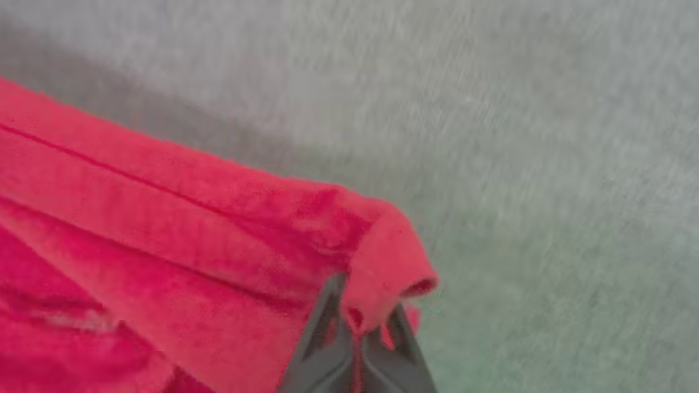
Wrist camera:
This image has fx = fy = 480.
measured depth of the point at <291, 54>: 15.1 centimetres.
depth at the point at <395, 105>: 14.8 centimetres.
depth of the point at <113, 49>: 15.1 centimetres.
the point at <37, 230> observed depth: 12.6 centimetres.
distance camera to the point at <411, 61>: 15.1 centimetres.
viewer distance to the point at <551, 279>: 14.0 centimetres.
